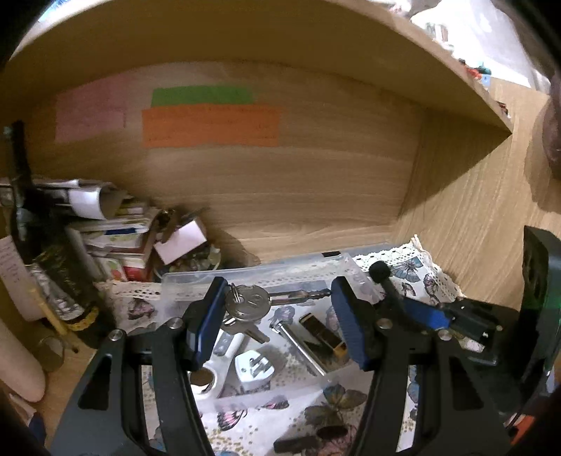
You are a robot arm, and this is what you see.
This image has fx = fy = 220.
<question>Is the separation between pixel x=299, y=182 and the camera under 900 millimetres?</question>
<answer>yes</answer>
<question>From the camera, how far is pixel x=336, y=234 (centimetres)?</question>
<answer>45.4 centimetres</answer>
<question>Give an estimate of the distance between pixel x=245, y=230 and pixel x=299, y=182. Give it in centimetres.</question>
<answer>12.7 centimetres</answer>
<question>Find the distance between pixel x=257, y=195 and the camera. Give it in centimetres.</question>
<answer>35.8 centimetres</answer>
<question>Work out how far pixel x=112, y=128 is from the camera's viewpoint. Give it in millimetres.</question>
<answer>223 millimetres</answer>
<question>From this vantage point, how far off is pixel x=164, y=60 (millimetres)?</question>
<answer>196 millimetres</answer>
